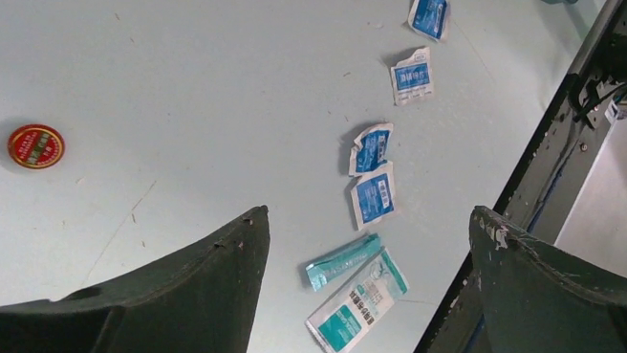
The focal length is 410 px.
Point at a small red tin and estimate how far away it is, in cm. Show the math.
Position in the image: (35, 146)
Endpoints: (33, 169), (39, 124)
Apparent size = √((39 − 33)² + (169 − 124)²) = 45 px
Real size ≈ 2.6 cm
Depth = focal length × real size / apparent size = 410 × 2.6 / 45 = 23.7 cm
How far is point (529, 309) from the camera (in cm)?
9.3
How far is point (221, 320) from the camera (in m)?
0.10
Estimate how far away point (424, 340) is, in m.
0.44
